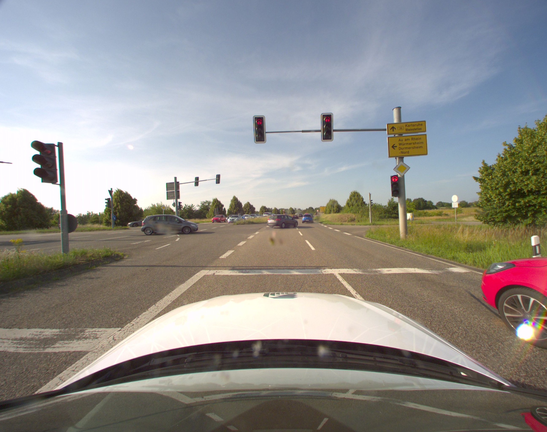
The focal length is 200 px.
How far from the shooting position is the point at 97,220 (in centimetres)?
5510

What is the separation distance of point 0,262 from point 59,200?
208 cm

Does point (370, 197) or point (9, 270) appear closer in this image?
point (9, 270)

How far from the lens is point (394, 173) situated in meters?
11.0

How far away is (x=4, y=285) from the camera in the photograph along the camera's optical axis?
14.0 ft

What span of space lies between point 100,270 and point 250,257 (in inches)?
168

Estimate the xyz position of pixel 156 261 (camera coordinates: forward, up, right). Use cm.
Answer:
(690, -154, -408)

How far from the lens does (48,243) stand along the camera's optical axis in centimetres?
1201

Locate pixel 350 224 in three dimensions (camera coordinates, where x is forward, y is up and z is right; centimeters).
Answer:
(2699, -133, 963)

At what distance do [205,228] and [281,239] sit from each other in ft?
47.2

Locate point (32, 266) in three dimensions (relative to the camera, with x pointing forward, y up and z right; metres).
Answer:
(4.99, -1.25, -5.98)

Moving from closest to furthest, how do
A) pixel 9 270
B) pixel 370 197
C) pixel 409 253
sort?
pixel 9 270 < pixel 409 253 < pixel 370 197

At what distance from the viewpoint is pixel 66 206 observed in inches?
252

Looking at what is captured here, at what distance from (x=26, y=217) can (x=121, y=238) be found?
39.6 metres

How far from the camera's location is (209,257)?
24.3 feet

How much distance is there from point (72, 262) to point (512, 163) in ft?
69.8

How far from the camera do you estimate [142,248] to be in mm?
9663

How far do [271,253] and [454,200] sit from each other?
18.2 meters

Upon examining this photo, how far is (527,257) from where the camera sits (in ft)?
8.40

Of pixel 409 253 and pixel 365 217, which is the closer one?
pixel 409 253

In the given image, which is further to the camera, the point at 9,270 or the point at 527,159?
the point at 527,159

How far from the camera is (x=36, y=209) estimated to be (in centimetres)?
3700

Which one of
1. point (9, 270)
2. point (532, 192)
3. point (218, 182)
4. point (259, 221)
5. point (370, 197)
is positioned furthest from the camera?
point (259, 221)
